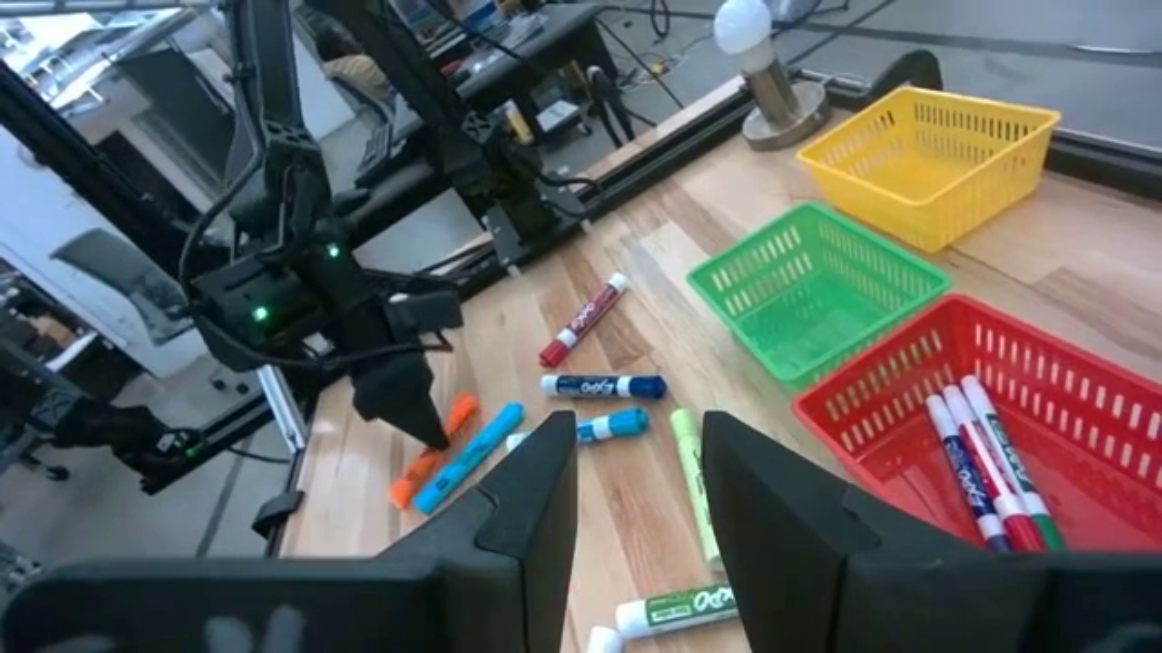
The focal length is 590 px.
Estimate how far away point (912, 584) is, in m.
0.048
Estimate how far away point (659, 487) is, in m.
0.396
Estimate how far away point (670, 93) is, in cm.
322.5
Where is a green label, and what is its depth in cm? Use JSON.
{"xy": [679, 606], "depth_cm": 31.2}
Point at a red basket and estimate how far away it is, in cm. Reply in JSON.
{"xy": [1079, 409], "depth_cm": 27.5}
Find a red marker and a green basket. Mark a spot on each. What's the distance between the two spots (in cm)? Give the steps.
Red marker: at (594, 309), depth ≈ 57.3 cm
Green basket: at (817, 283), depth ≈ 46.2 cm
Gap in the image plane ≈ 17.4 cm
Depth gap = 57.3 − 46.2 = 11.1 cm
Straight-line distance = √(gap in the image plane² + depth gap²) = √(17.4² + 11.1²) = 20.6 cm
